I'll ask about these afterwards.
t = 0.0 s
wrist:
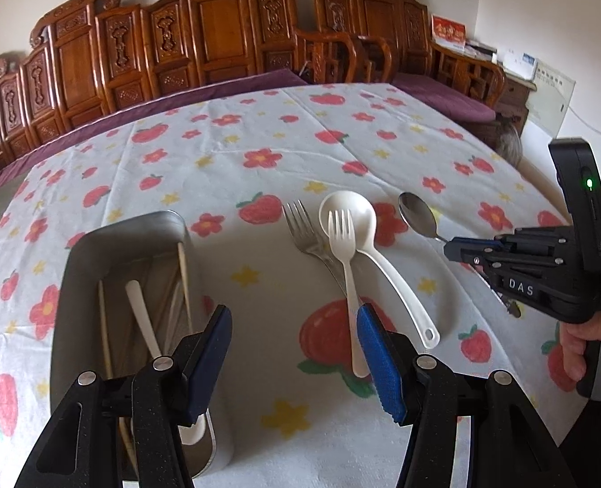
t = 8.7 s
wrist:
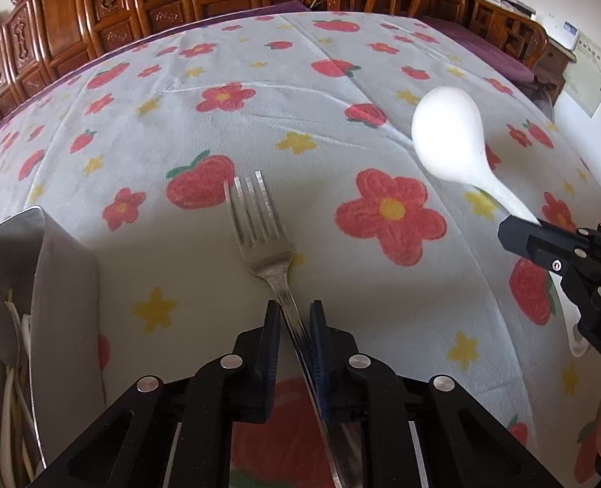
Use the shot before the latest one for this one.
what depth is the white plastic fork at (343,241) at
Roughly 251mm.
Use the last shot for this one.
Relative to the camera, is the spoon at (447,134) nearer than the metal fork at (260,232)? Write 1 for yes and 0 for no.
1
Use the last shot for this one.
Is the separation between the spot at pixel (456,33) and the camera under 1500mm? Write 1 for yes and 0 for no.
1
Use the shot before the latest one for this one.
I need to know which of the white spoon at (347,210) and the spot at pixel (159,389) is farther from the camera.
The white spoon at (347,210).
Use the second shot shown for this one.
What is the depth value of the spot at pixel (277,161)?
Roughly 180mm.
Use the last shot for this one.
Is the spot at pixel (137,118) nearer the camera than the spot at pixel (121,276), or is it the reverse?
The spot at pixel (121,276).
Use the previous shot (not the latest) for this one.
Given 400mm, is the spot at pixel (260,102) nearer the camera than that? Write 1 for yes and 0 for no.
0
